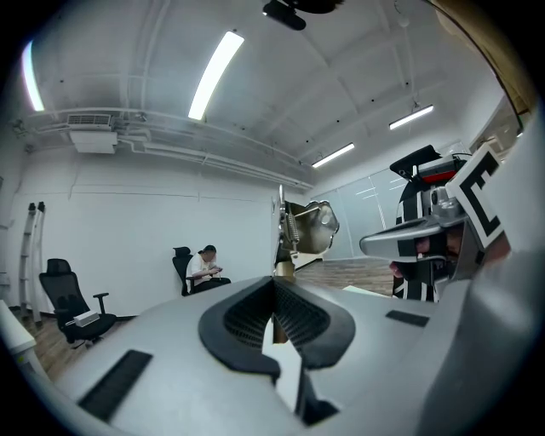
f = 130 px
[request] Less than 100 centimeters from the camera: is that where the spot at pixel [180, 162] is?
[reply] no
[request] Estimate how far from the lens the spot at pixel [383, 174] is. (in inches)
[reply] approximately 117.8 inches
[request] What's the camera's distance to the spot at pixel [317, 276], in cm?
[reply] approximately 305.2 centimeters
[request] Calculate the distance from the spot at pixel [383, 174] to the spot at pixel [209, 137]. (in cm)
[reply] approximately 463.2 centimeters
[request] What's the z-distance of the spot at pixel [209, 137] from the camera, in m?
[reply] approximately 2.193 meters
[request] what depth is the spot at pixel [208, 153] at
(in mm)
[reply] approximately 2086 millimeters
